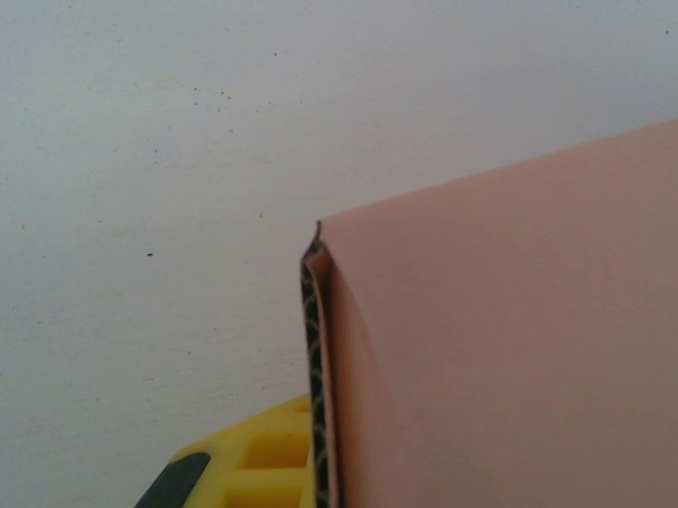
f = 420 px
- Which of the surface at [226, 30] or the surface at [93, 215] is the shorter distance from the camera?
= surface at [93, 215]
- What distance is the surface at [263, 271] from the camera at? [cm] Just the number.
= 13.9
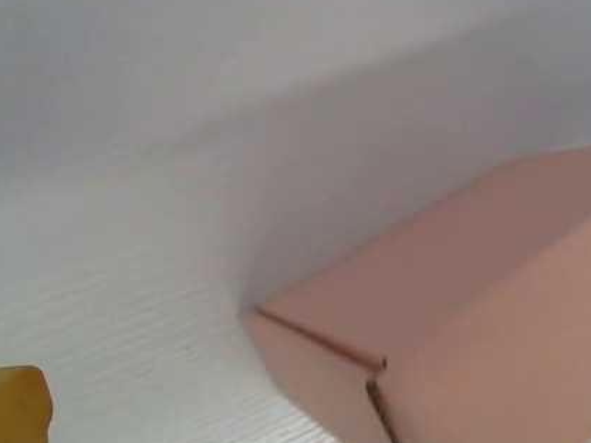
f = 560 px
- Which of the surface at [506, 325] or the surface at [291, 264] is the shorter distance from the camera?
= surface at [506, 325]
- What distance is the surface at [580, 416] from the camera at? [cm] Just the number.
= 13.3
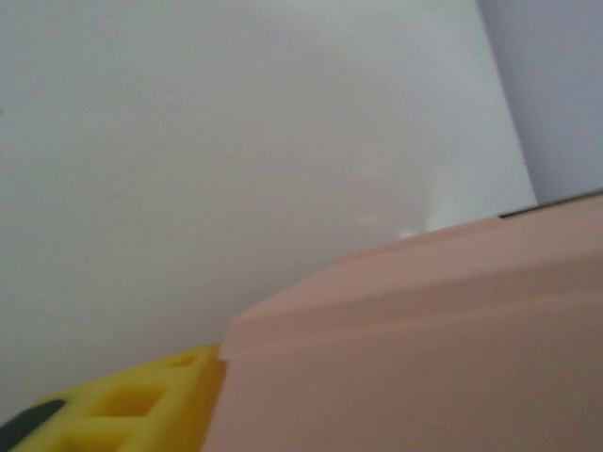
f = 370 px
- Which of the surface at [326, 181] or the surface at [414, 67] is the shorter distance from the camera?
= surface at [326, 181]
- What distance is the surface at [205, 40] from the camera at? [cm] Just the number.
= 17.8
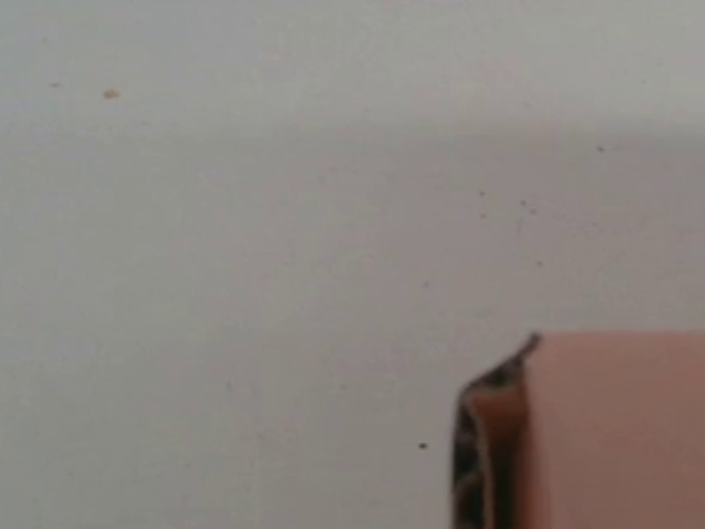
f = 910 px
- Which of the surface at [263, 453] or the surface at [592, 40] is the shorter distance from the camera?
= surface at [263, 453]
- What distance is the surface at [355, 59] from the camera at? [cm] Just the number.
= 23.9
